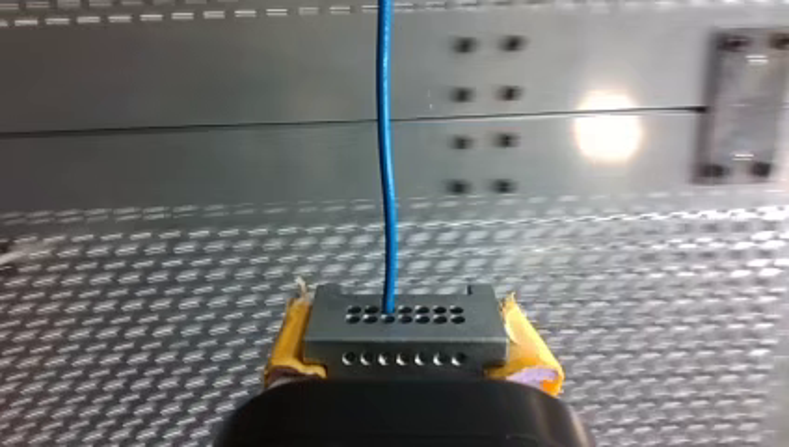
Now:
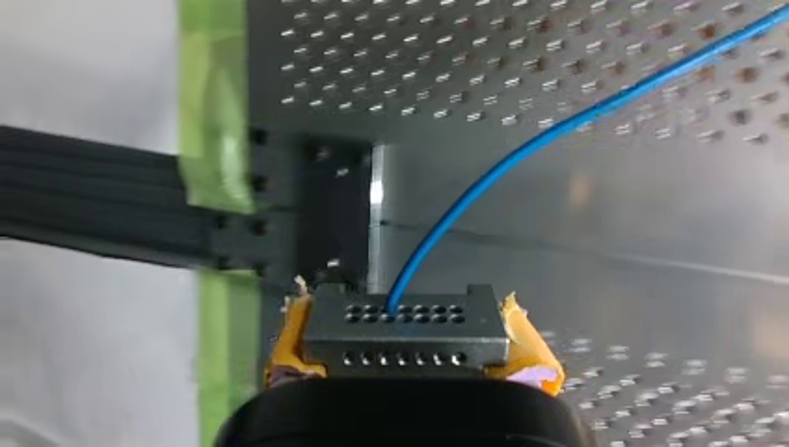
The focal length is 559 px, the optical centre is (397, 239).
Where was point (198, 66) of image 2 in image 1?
out of view
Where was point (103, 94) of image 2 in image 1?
out of view
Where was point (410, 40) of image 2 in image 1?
out of view
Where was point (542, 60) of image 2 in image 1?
out of view
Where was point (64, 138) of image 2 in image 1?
out of view
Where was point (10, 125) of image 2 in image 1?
out of view
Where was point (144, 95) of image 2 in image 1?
out of view
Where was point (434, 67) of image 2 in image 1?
out of view
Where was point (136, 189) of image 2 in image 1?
out of view
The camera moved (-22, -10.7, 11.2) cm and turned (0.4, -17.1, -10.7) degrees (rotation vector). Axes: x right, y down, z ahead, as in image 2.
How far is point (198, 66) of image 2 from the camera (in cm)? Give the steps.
In image 1: out of view, so can't triangulate
Estimated depth: about 37.0 cm
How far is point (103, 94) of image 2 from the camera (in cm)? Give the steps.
In image 1: out of view, so can't triangulate
Estimated depth: about 40.0 cm
